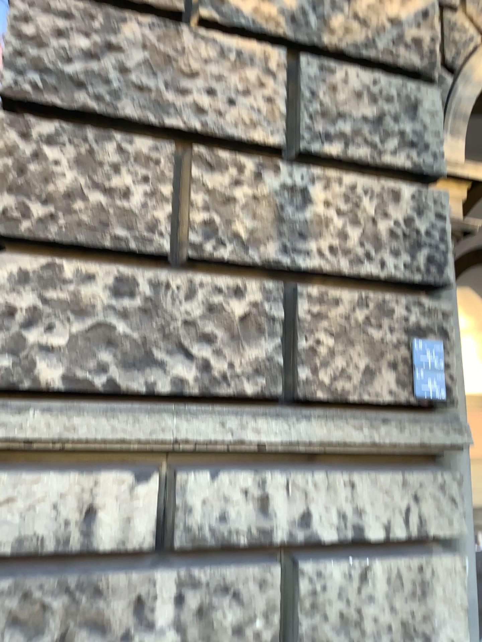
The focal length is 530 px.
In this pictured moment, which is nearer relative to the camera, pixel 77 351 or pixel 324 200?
pixel 77 351

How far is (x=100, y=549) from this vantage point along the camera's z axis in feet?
5.60

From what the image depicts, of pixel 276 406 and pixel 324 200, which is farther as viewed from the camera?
pixel 324 200

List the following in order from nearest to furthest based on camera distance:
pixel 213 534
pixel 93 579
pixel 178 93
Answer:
pixel 93 579
pixel 213 534
pixel 178 93

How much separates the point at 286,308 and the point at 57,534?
111cm

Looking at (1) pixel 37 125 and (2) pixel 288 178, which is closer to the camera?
(1) pixel 37 125

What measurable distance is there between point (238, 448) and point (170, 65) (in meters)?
1.51

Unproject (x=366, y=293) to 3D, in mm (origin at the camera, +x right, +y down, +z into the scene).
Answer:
(519, -85, 2184)

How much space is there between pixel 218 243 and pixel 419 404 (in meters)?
1.02

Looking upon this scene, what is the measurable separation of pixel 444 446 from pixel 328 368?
1.88ft

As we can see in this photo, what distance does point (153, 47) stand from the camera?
2098 mm

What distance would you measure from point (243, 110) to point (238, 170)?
0.27m

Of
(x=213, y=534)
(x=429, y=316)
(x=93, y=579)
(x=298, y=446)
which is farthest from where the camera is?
(x=429, y=316)

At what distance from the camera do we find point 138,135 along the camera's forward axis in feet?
6.64

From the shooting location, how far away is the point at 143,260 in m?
1.97

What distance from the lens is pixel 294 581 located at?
6.22 ft

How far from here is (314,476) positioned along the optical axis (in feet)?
6.38

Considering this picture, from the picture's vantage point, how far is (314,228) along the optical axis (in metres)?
2.15

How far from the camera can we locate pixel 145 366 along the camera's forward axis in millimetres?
1856

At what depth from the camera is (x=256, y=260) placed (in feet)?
6.75

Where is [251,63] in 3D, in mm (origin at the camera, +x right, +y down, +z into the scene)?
(46, -1052, 2227)

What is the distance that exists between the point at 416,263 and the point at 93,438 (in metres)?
1.49

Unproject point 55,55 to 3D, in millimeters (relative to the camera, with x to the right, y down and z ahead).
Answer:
(-680, -955, 1962)
